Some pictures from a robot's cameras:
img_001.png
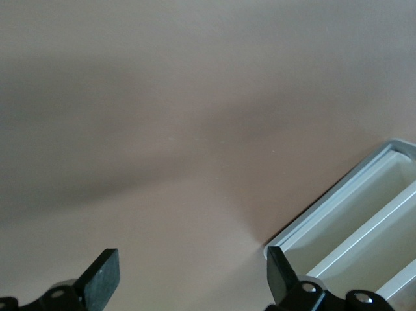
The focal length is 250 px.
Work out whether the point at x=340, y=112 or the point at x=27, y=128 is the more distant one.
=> the point at x=340, y=112
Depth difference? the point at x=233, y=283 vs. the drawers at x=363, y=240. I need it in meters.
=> 0.107 m
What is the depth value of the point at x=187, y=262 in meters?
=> 0.390 m
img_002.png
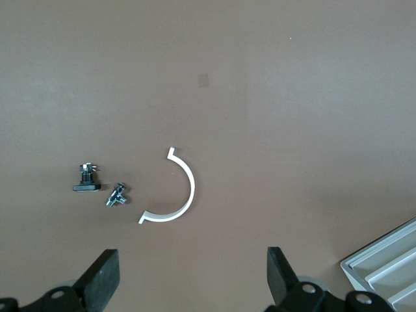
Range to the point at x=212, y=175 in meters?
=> 0.595 m
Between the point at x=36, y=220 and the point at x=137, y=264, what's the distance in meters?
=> 0.267 m
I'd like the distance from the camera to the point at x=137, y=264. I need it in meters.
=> 0.623 m
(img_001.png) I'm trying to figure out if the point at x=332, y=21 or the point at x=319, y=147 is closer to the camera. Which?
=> the point at x=332, y=21
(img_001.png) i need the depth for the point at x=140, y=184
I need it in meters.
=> 0.303 m
